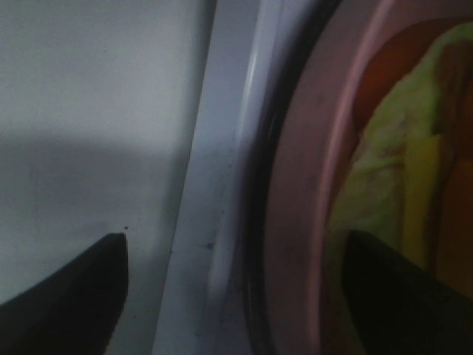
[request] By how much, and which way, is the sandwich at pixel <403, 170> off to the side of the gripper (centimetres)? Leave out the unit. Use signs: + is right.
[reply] 5.4
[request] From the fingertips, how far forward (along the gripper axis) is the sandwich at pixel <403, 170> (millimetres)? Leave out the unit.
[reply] 8
